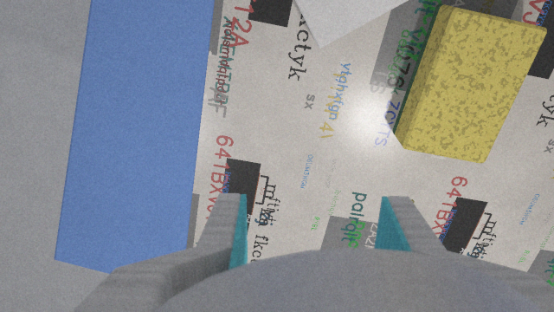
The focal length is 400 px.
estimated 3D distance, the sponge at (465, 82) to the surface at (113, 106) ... 10.1 inches
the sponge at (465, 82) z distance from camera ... 10.5 inches
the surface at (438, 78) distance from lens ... 10.5 inches
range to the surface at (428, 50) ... 10.8 inches
